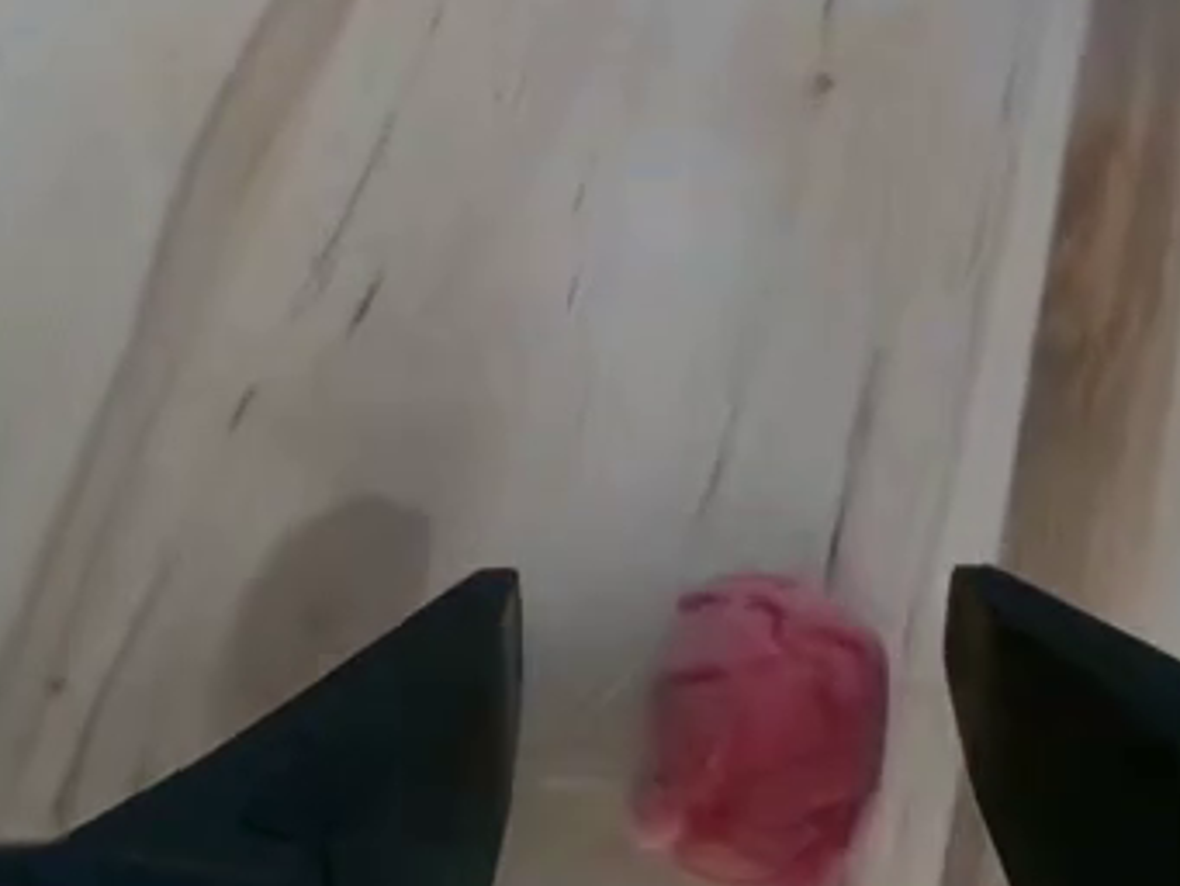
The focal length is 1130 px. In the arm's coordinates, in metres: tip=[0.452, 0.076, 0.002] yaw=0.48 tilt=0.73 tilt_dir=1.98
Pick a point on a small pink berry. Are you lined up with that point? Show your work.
Small pink berry: pixel (766, 731)
Going straight down, the gripper lands at: (749, 617)
Offset right in the image ≈ -0.001 m
Offset up in the image ≈ -0.013 m
Image right, in the arm's axes = (cos(yaw), sin(yaw)) = (cos(0.48), sin(0.48)) = (0.887, 0.462)
Image up, in the arm's axes = (-sin(yaw), cos(yaw)) = (-0.462, 0.887)
Move = offset right × image right + offset up × image up = -0.001 × (0.887, 0.462) + (-0.013) × (-0.462, 0.887) = (0.005, -0.012) m
Target = tip + move = (0.452, 0.076) + (0.005, -0.012) = (0.457, 0.064) m
Length of the move = √(0.005² + (-0.012)²) = 0.013 m
Lined up (within 0.02 m)? 0.013 < 0.02, so yes
